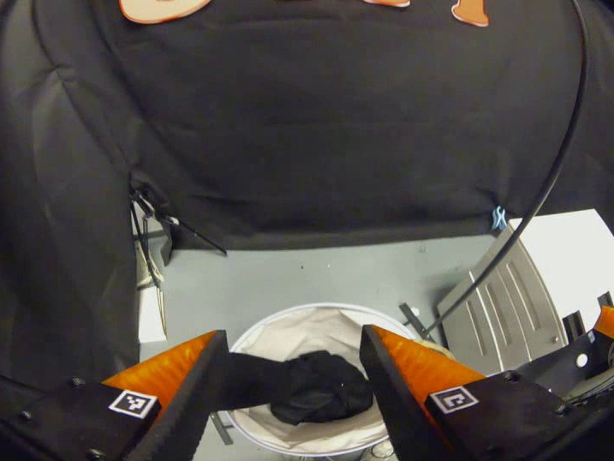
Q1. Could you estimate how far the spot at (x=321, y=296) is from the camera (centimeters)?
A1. It's roughly 111.9 centimeters from the lens.

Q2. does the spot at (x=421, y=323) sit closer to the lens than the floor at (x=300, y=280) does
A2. Yep.

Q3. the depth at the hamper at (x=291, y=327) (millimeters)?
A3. Around 616 millimeters.

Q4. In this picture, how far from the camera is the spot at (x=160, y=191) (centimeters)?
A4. It's roughly 99.6 centimeters from the lens.

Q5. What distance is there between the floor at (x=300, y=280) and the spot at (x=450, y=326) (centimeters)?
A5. I get 67.3 centimeters.

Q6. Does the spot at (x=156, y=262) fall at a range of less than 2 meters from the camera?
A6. Yep.

